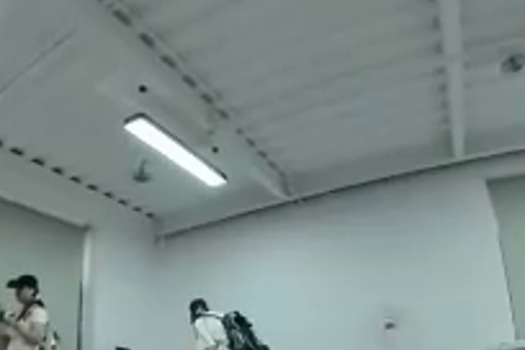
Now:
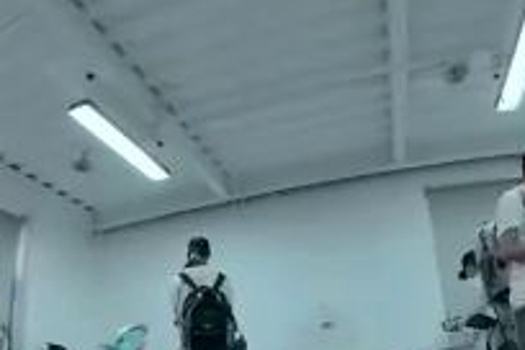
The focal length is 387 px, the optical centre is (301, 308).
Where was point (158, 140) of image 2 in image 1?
[213, 146]
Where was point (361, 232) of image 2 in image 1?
[422, 229]
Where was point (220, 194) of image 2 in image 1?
[277, 195]
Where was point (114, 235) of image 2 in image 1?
[176, 240]
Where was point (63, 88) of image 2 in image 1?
[116, 103]
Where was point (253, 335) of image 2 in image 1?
[310, 337]
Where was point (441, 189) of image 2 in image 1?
[503, 179]
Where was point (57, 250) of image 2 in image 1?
[122, 257]
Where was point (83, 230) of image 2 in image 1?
[146, 236]
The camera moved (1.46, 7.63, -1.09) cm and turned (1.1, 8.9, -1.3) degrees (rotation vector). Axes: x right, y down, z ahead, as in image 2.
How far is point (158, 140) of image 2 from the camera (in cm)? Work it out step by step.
In image 1: (213, 146)
Lens distortion: too large to triangulate
Depth ≈ 317.7 cm
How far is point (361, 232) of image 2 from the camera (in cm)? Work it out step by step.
In image 1: (422, 229)
Lens distortion: small
Corrected for the turn = (422, 229) rotated by (-1.1, -8.9, 1.3) degrees = (360, 241)
Parallax in y = 241 − 232 = 9 px, too small to triangulate
Depth ≈ 377.8 cm
